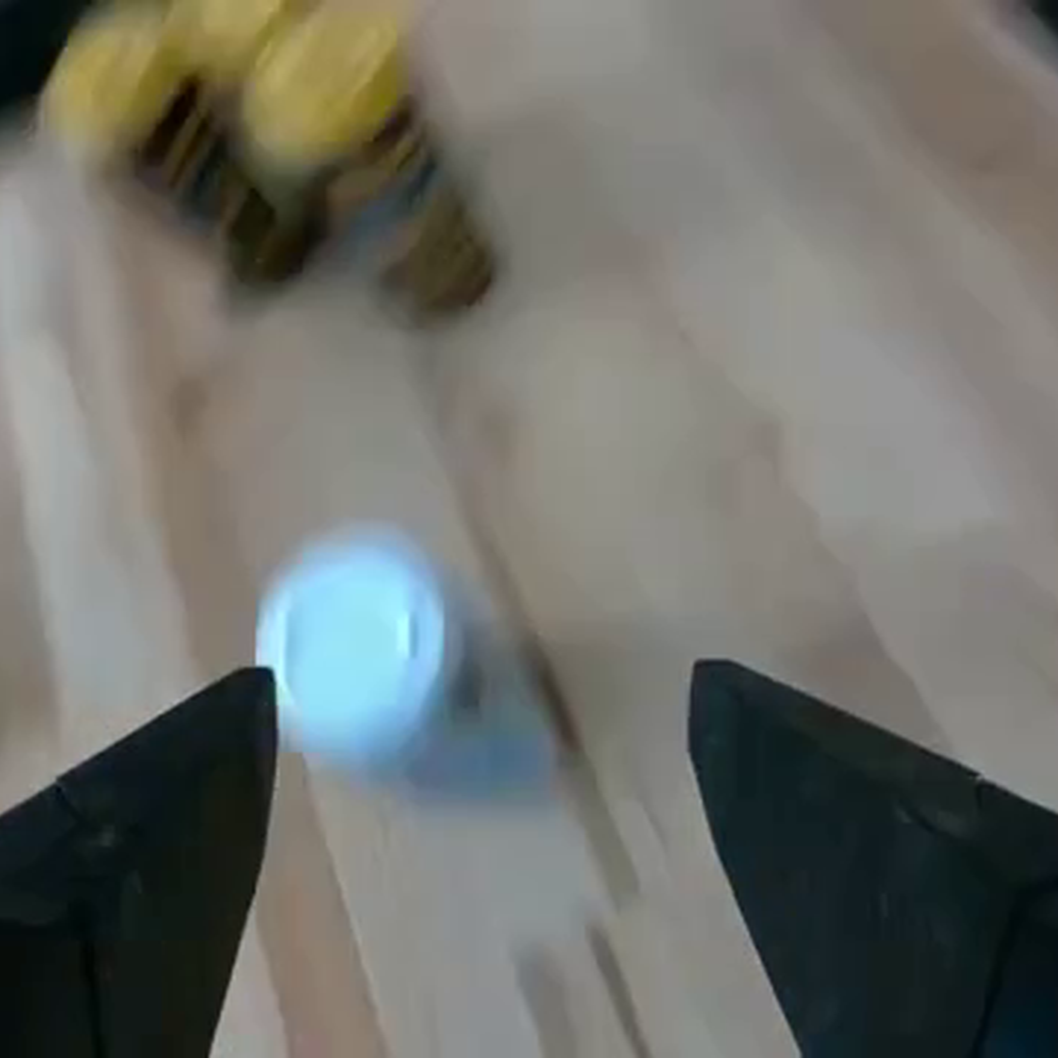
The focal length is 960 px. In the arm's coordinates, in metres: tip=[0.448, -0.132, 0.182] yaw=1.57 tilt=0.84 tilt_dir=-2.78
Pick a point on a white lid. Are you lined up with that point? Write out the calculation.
White lid: at (360, 648)
Where the gripper would land if lowered vertically: (683, 854)
Gap right in the image: about -0.050 m
Gap up in the image: about 0.034 m
Image right, in the arm's axes = (cos(yaw), sin(yaw)) = (cos(1.57), sin(1.57)) = (0.001, 1.000)
Image up, in the arm's axes = (-sin(yaw), cos(yaw)) = (-1.000, 0.001)
Move = gap right * image right + gap up * image up = -0.050 * (0.001, 1.000) + 0.034 * (-1.000, 0.001) = (-0.034, -0.050) m
Target = tip + move = (0.448, -0.132) + (-0.034, -0.050) = (0.414, -0.182) m
Distance to move = sqrt((-0.034)^2 + (-0.050)^2) = 0.060 m
Lined up (within 0.02 m)? 0.060 >= 0.02, so no
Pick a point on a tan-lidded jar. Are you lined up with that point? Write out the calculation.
Tan-lidded jar: at (342, 142)
Where the gripper would land if lowered vertically: (683, 854)
Gap right in the image: about -0.061 m
Gap up in the image: about 0.187 m
Image right, in the arm's axes = (cos(yaw), sin(yaw)) = (cos(1.57), sin(1.57)) = (0.001, 1.000)
Image up, in the arm's axes = (-sin(yaw), cos(yaw)) = (-1.000, 0.001)
Move = gap right * image right + gap up * image up = -0.061 * (0.001, 1.000) + 0.187 * (-1.000, 0.001) = (-0.187, -0.061) m
Target = tip + move = (0.448, -0.132) + (-0.187, -0.061) = (0.261, -0.193) m
Distance to move = sqrt((-0.187)^2 + (-0.061)^2) = 0.197 m
Lined up (within 0.02 m)? 0.197 >= 0.02, so no
